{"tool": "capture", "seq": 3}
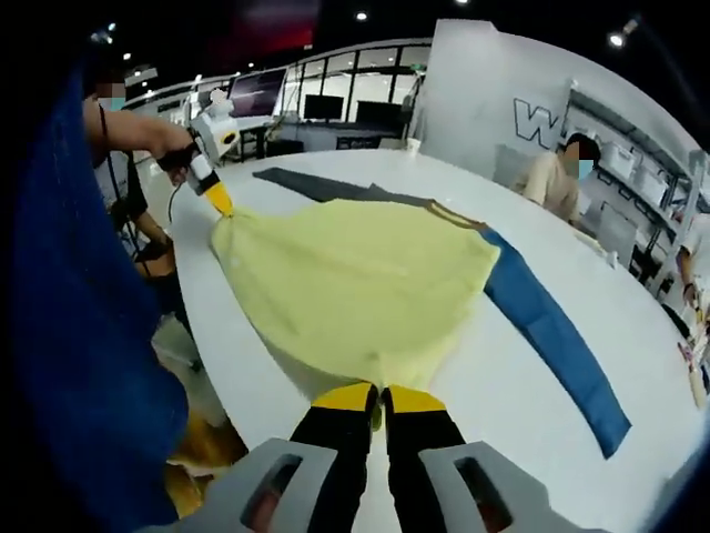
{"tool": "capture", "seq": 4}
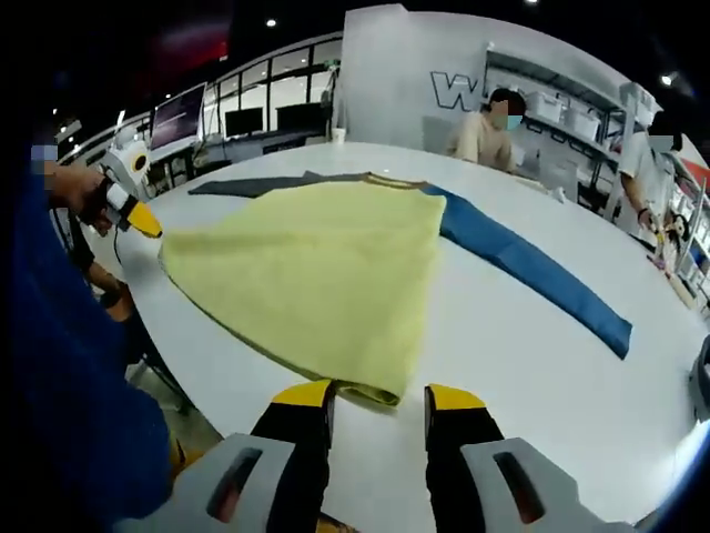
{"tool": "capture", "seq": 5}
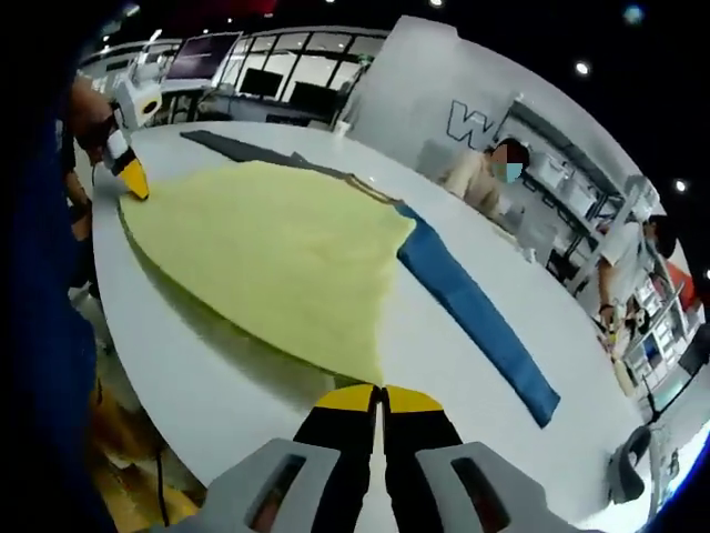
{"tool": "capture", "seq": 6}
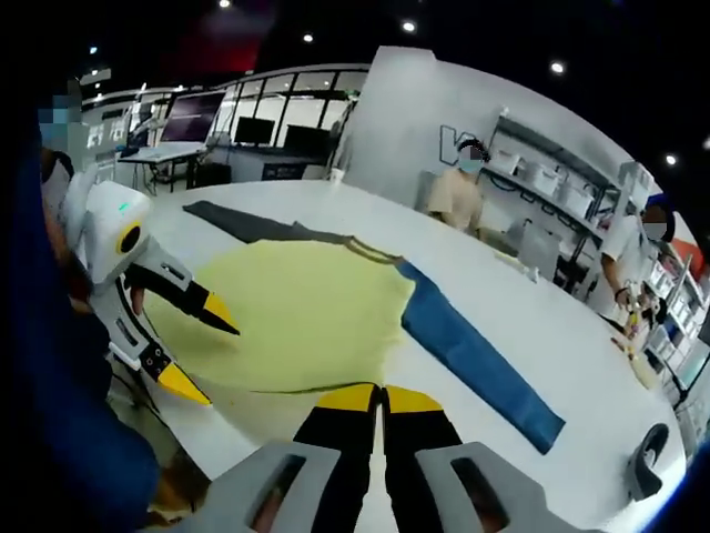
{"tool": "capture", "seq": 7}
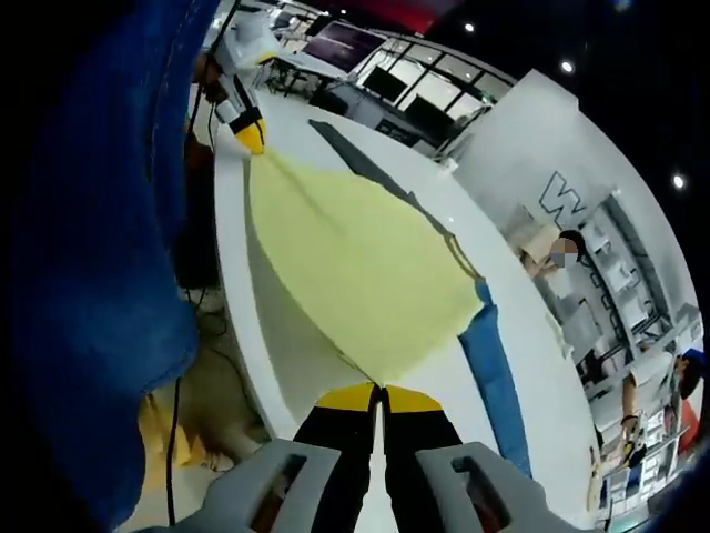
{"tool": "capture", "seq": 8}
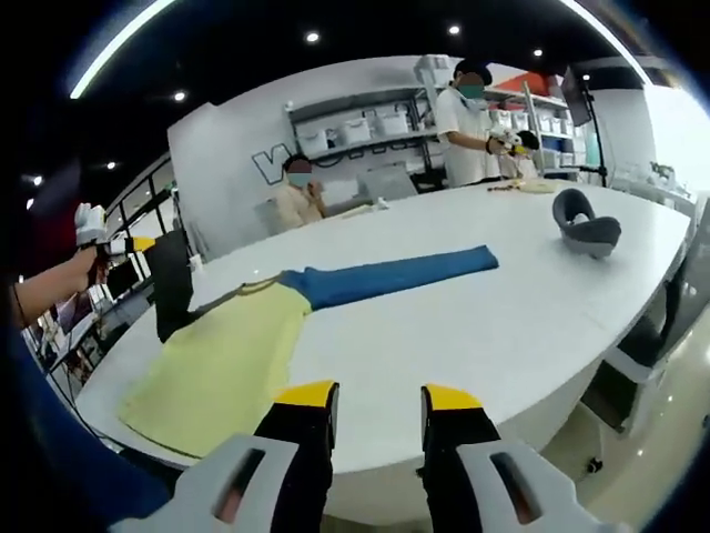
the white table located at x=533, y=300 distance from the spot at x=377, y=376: 8.2 in
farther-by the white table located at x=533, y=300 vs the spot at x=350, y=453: 3.9 in
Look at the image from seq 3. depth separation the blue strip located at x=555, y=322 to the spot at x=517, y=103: 55.5 in
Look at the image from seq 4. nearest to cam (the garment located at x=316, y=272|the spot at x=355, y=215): the garment located at x=316, y=272
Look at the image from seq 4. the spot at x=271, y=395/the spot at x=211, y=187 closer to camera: the spot at x=271, y=395
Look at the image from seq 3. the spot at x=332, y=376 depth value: 6.9 in
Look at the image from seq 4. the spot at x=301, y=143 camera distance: 83.2 in
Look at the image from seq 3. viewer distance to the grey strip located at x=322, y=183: 20.5 in
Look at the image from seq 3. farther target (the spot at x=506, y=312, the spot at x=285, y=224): the spot at x=285, y=224
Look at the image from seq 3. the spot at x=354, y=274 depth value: 10.8 in
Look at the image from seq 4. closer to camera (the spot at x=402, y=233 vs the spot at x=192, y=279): the spot at x=192, y=279
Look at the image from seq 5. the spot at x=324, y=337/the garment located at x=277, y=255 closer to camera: the spot at x=324, y=337
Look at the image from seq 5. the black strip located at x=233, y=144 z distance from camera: 15.7 in
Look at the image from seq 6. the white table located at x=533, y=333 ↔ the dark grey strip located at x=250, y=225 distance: 26.9 in
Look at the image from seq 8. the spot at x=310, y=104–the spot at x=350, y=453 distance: 101.4 in
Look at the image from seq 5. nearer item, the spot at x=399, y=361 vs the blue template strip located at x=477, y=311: the spot at x=399, y=361
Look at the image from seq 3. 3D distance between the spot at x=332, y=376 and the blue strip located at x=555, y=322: 13.4 in
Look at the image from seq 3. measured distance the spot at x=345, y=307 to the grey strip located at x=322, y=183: 15.5 in
